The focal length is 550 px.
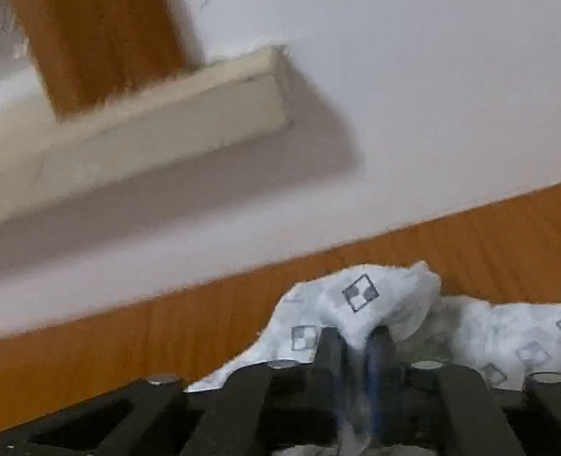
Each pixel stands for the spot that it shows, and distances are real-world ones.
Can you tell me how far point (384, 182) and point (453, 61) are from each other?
7.3 centimetres

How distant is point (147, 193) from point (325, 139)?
0.10 m

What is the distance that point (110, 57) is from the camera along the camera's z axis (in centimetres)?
23.9

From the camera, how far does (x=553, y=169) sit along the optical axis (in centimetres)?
28.5

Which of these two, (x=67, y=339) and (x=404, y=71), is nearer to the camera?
(x=404, y=71)

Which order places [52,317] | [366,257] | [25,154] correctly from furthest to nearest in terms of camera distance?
[52,317] → [366,257] → [25,154]

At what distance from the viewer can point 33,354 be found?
0.966 ft

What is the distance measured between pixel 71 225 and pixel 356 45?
0.597ft

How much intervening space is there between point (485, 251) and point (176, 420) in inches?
8.07

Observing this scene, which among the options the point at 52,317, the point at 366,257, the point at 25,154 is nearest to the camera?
the point at 25,154

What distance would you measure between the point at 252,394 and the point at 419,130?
214 mm

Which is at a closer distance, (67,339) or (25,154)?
(25,154)

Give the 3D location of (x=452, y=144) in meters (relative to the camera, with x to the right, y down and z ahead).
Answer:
(0.088, -0.043, 0.277)

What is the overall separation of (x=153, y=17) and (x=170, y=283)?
0.15m

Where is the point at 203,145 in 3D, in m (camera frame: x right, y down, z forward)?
(-0.034, -0.035, 0.238)

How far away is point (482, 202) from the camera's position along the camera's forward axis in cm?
29.6

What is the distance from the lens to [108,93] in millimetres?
247

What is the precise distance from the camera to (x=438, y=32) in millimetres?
246

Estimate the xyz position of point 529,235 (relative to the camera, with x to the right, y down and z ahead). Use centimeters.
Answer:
(12.1, 0.4, 25.4)

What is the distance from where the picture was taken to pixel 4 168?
241mm

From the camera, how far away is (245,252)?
31.1 cm

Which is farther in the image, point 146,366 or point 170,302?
point 170,302

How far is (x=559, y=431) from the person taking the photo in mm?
69
